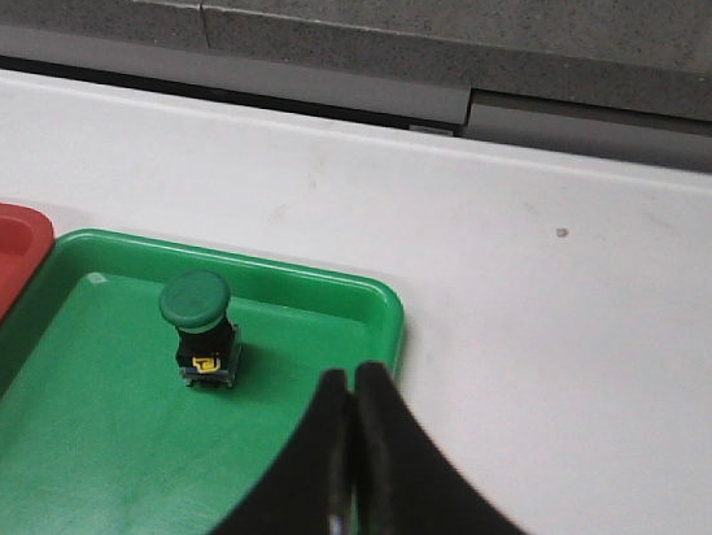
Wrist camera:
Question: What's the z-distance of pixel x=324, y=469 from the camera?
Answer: About 0.080 metres.

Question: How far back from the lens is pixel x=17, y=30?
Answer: About 0.565 metres.

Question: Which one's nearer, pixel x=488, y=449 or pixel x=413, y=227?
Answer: Pixel x=488, y=449.

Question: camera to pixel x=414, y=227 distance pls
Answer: About 0.491 metres.

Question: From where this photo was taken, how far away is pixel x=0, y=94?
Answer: About 0.588 metres.

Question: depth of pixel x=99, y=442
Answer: About 0.378 metres.

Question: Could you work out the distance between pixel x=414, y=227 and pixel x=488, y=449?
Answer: About 0.178 metres.

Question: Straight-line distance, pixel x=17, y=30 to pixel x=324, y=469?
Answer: About 0.617 metres.

